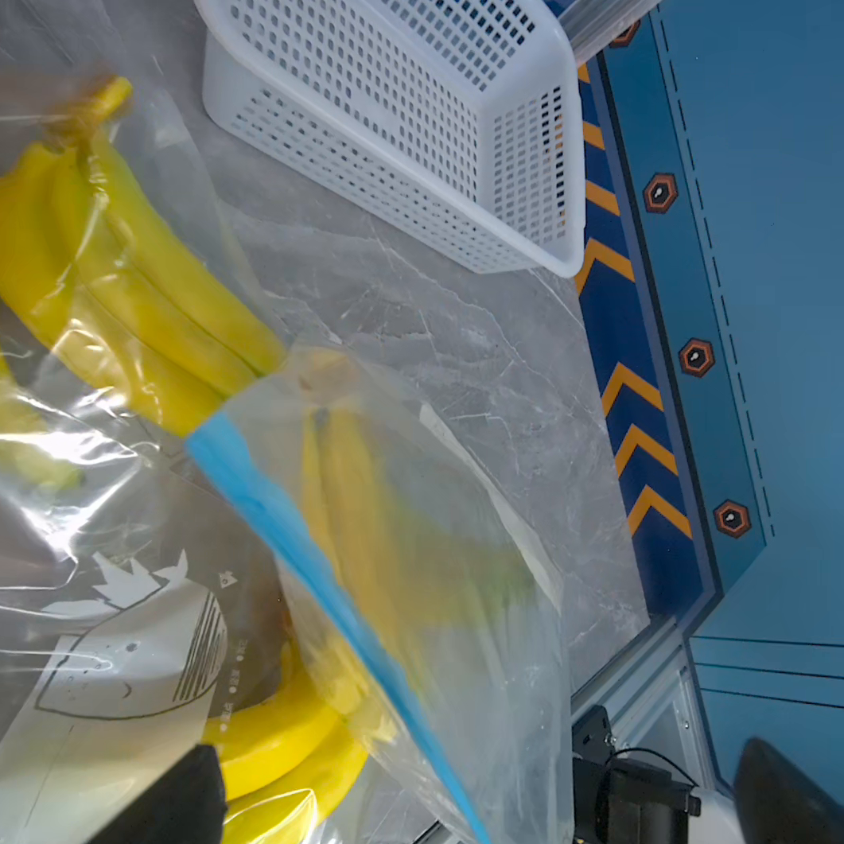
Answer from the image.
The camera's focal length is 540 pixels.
Q: moving the gripper 4 cm forward: do the fingertips end up short of the banana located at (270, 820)?
A: Yes
Q: What lateral direction should the gripper take to retreat from the banana?
A: Right
